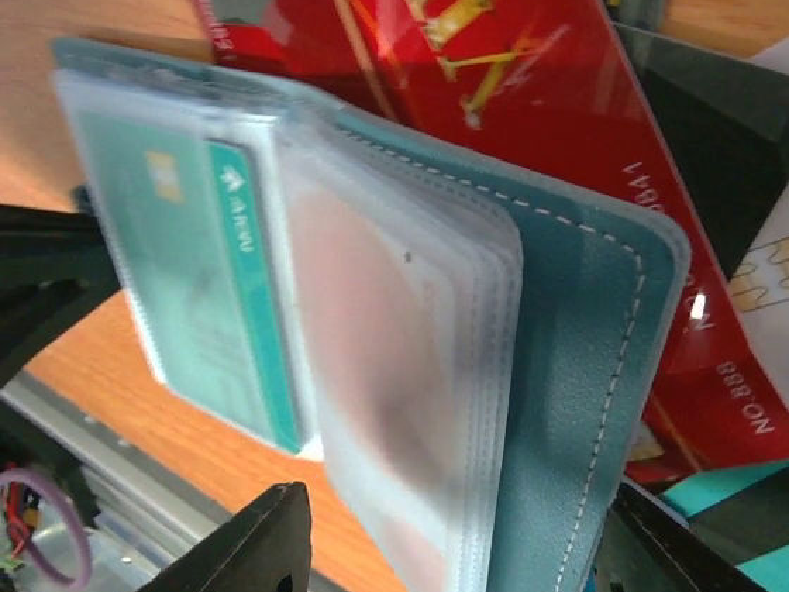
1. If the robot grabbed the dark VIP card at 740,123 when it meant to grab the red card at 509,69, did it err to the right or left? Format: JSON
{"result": "right"}
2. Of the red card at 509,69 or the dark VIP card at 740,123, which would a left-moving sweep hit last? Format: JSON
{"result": "the red card"}
